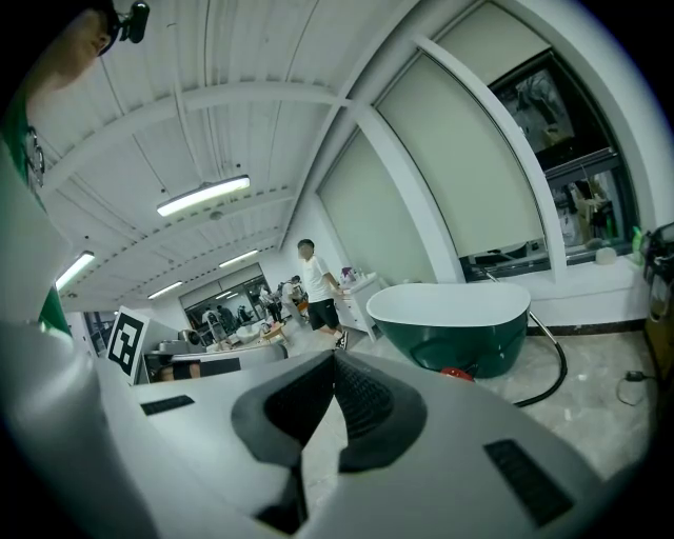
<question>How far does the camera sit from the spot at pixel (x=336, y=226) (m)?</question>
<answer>The depth is 2.75 metres.</answer>
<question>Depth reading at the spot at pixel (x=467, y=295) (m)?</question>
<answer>The spot at pixel (x=467, y=295) sits about 1.06 metres away.</answer>
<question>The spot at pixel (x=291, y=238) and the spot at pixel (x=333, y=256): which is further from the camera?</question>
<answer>The spot at pixel (x=291, y=238) is more distant.</answer>
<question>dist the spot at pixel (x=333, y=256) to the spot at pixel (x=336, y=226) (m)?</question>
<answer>It comes to 0.54 metres.</answer>
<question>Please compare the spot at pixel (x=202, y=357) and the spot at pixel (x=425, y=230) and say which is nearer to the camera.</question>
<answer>The spot at pixel (x=202, y=357) is the nearer one.</answer>
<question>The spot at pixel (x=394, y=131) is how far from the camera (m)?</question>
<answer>I'd say 1.24 metres.</answer>
